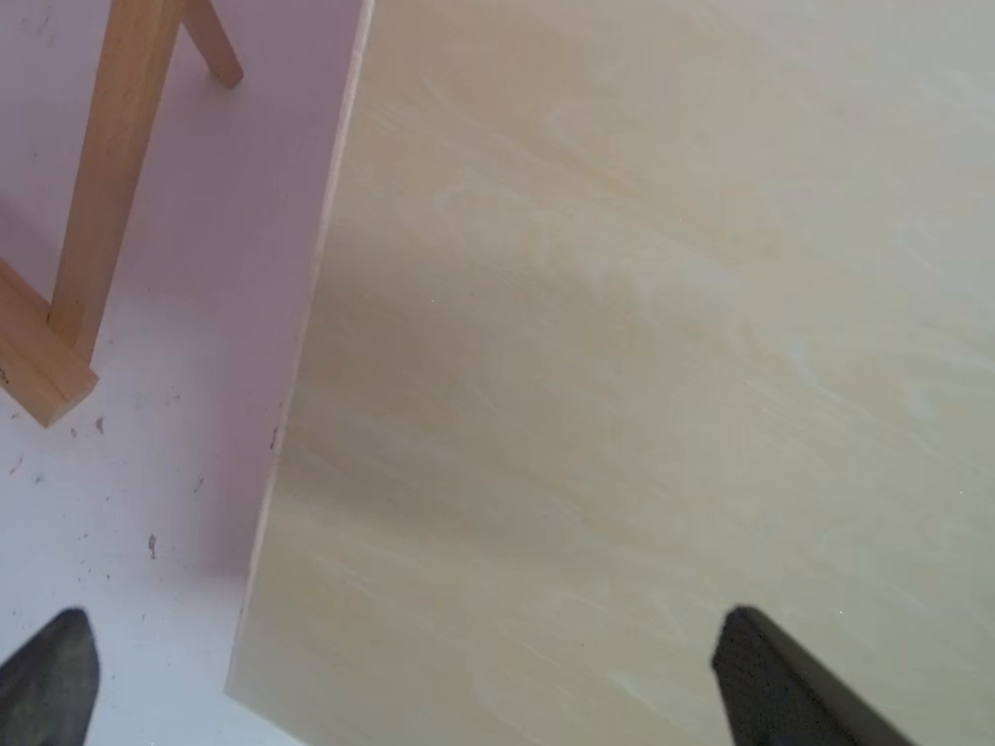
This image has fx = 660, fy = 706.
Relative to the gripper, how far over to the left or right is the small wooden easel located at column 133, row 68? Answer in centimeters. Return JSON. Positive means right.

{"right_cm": -9.3}

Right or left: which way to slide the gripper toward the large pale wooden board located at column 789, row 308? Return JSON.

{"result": "right"}

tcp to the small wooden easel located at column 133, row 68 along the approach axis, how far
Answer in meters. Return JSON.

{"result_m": 0.171}

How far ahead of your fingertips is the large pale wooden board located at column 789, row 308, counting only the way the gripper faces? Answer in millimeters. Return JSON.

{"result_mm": 60}

